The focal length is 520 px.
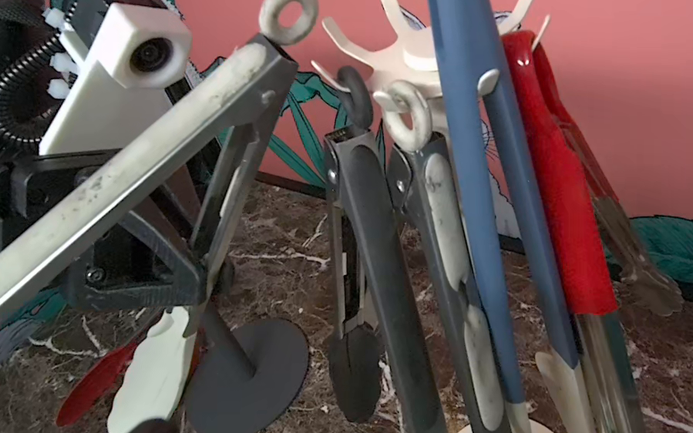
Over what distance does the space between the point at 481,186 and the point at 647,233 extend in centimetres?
49.1

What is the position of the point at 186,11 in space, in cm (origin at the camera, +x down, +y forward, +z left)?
(-29.4, 80.7, 23.7)

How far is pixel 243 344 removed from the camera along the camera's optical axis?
67.1 cm

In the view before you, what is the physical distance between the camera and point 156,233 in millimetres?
249

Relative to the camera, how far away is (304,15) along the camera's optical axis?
199 mm

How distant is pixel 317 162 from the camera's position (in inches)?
33.68

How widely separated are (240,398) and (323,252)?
205 mm

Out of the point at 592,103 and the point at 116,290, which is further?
the point at 592,103

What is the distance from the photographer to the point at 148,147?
192 millimetres

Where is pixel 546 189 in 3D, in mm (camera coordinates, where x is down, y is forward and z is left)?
(-9, 170, -70)

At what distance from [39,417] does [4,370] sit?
116 millimetres

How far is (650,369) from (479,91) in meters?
0.460

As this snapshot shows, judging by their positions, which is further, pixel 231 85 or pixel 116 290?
pixel 116 290

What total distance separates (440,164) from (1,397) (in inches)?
29.81

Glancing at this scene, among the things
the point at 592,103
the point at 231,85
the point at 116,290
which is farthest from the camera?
the point at 592,103

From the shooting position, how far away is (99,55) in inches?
9.82

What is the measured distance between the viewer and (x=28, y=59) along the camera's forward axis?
0.297 metres

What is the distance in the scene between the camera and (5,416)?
724mm

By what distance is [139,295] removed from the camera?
10.28 inches

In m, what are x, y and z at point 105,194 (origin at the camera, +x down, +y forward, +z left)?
(-0.009, 0.192, 0.079)

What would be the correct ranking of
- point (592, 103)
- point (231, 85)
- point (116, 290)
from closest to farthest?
point (231, 85) < point (116, 290) < point (592, 103)

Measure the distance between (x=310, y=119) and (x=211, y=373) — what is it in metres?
0.347
